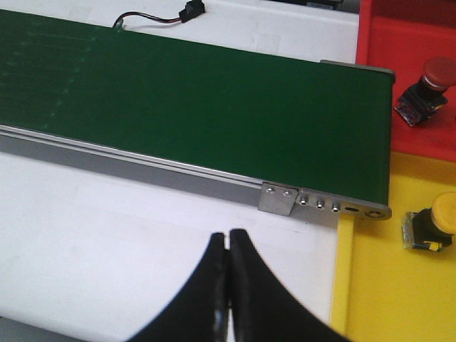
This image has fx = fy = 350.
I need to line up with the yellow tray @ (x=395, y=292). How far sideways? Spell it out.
right sixteen centimetres
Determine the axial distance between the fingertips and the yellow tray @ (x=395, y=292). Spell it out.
seventeen centimetres
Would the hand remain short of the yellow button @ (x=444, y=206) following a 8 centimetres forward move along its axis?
yes
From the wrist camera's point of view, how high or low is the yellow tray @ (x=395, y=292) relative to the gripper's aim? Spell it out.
down sixteen centimetres
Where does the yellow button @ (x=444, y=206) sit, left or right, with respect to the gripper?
right
